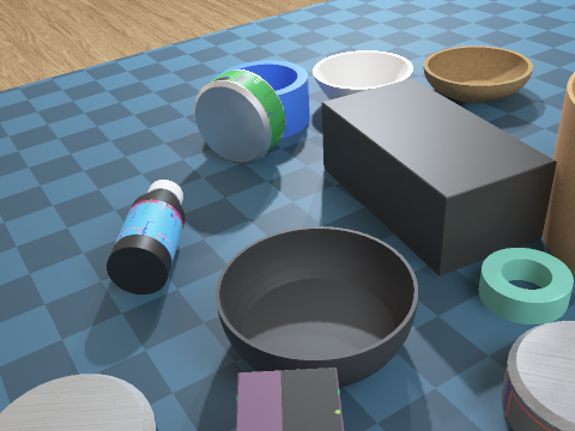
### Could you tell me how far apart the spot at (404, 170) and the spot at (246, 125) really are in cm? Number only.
17.6

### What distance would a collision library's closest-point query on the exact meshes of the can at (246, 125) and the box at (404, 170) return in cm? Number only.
4.1

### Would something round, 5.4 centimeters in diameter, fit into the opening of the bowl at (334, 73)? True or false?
True

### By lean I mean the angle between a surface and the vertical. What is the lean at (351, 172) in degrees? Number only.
0

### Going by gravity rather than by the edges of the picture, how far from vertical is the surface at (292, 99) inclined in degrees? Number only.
0

